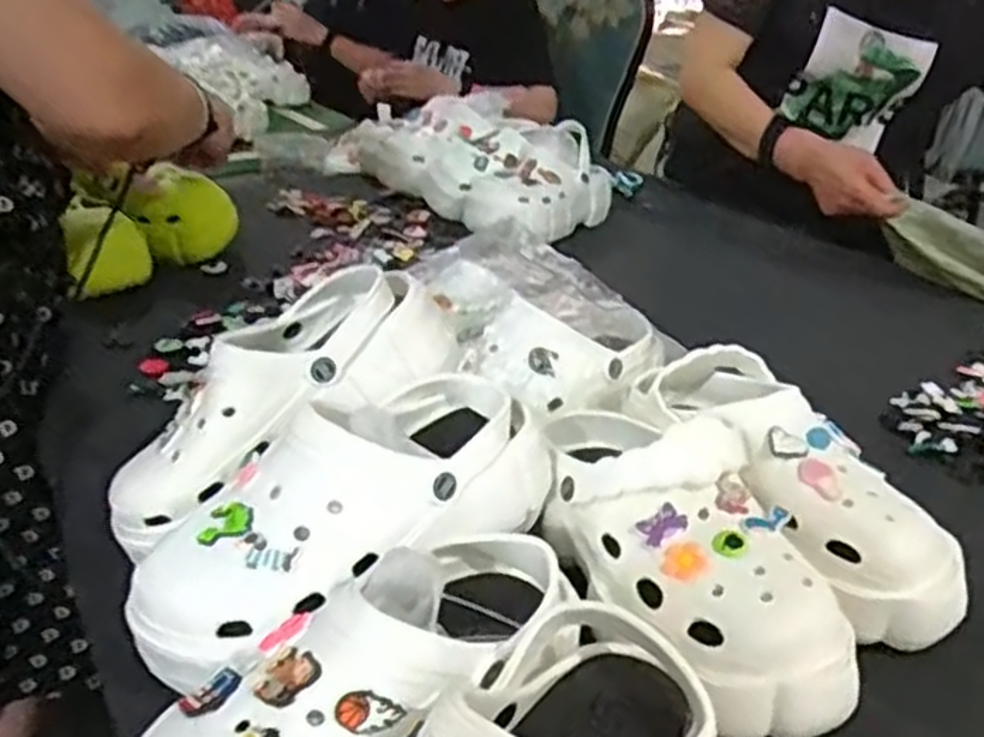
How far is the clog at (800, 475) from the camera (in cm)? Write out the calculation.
Edges: (674, 362), (951, 632)
Real span: about 26.1 cm
Span in pixels = sqrt((951 - 674)^2 + (632 - 362)^2) = 387 px
Focal length: about 930 px
Distance = focal length * real span / span in pixels = 930 * 26.1 / 387 = 62.7 cm
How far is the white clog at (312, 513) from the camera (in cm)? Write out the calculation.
Edges: (126, 606), (534, 413)
Real span: about 25.8 cm
Span in pixels = sqrt((534 - 126)^2 + (606 - 413)^2) = 451 px
Distance = focal length * real span / span in pixels = 930 * 25.8 / 451 = 53.2 cm
